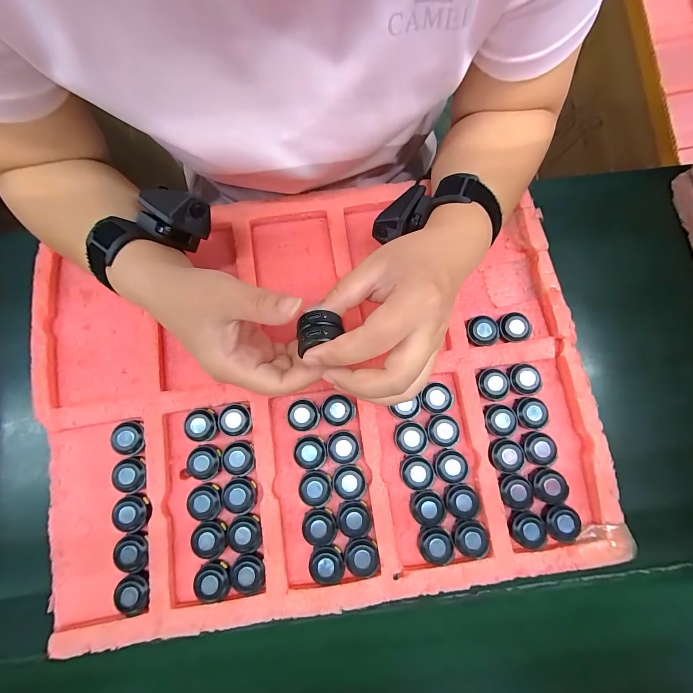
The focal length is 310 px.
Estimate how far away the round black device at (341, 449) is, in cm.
28.2
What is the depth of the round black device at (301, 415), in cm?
28.7
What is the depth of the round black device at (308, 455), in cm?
28.2
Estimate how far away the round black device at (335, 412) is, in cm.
28.9
